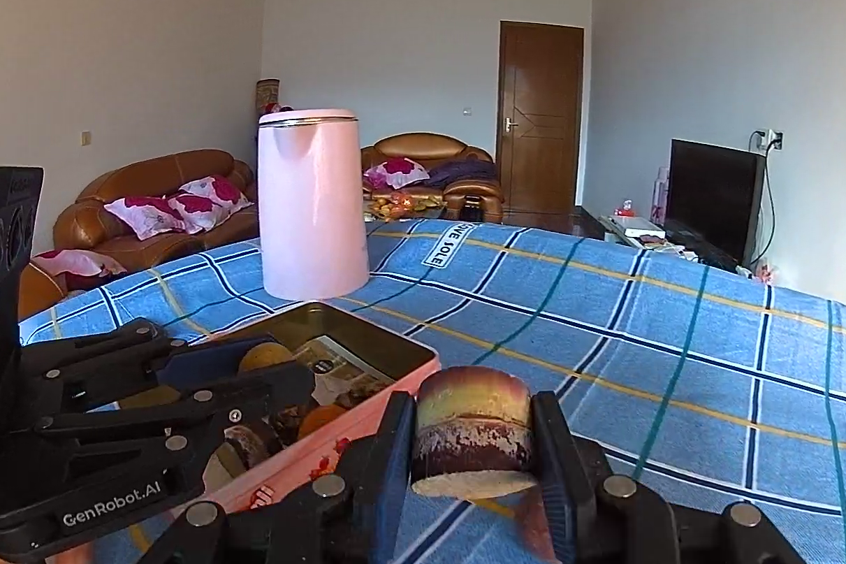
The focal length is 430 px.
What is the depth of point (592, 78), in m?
3.897
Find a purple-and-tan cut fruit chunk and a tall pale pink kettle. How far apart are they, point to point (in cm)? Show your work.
Purple-and-tan cut fruit chunk: pixel (473, 444), depth: about 9.6 cm
Tall pale pink kettle: pixel (310, 175), depth: about 43.1 cm
Offset across the image: about 23.7 cm
Depth offset = 43.1 - 9.6 = 33.5 cm
Straight-line distance = sqrt(offset across the image^2 + depth offset^2) = sqrt(23.7^2 + 33.5^2) = 41.0 cm
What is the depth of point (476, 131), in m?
4.200
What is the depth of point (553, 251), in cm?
49.3
